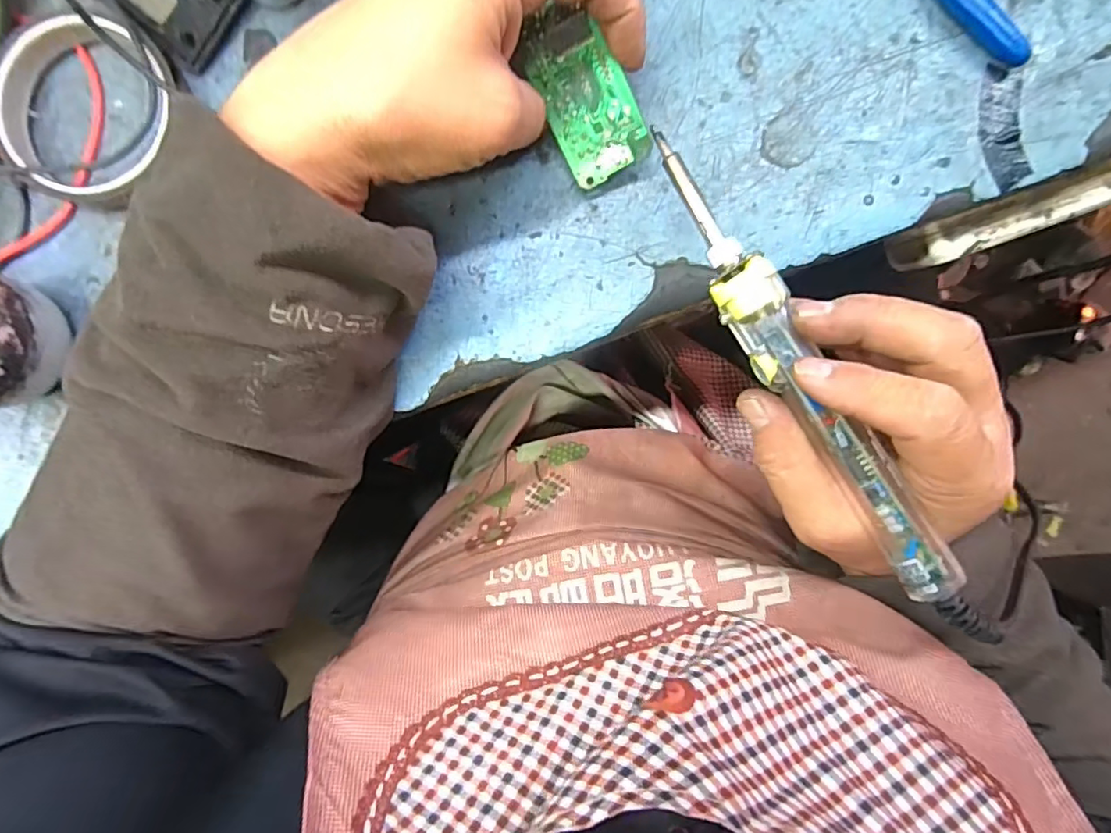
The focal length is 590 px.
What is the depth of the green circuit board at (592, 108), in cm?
26.1
